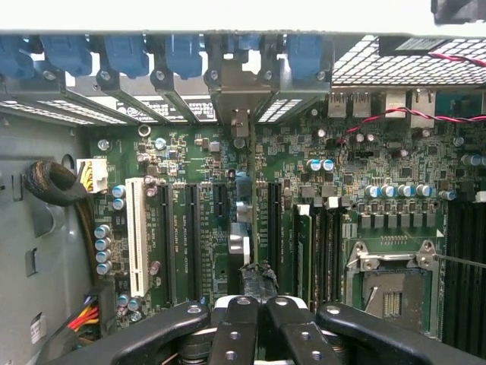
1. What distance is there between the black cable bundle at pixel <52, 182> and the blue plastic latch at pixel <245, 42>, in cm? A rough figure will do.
Straight line: 13 cm.
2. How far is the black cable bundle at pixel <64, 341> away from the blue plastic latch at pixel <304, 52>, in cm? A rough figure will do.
It comes to 20 cm.
